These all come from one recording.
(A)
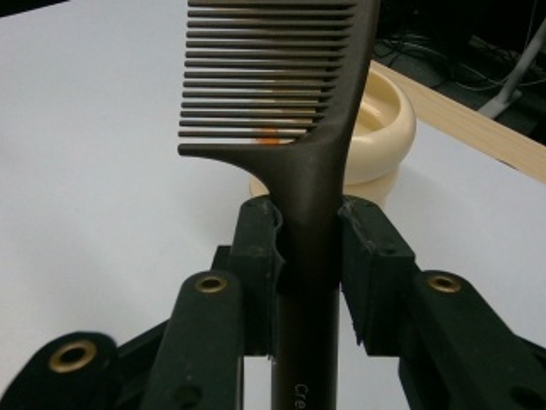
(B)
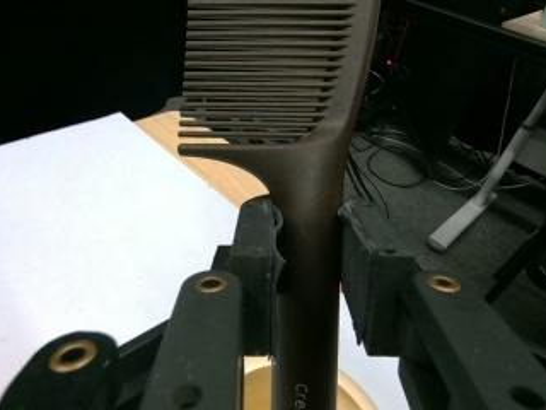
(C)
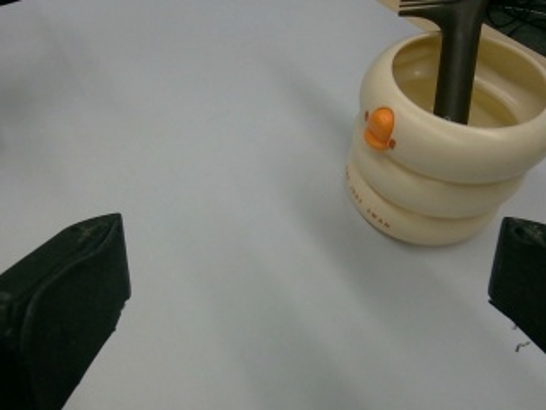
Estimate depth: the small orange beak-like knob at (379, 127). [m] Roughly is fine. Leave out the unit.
0.18

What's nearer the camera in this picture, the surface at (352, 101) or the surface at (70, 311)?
surface at (70, 311)

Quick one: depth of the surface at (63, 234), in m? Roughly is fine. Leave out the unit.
0.08

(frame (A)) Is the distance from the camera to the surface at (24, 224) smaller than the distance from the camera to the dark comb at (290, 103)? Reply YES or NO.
NO

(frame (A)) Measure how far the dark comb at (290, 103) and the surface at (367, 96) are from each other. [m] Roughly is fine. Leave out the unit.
0.19

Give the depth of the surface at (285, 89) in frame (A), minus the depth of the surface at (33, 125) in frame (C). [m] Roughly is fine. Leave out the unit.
-0.24

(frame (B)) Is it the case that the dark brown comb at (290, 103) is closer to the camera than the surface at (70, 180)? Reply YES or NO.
YES

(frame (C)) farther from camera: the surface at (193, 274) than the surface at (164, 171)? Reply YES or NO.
NO

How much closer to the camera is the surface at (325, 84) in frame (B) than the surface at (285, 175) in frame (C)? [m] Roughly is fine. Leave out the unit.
0.20

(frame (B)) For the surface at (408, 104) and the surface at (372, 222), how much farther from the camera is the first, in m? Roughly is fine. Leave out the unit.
1.63

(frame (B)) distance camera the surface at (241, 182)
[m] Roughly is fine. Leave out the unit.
0.45

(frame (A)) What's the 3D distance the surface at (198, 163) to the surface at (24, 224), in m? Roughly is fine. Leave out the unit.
0.14

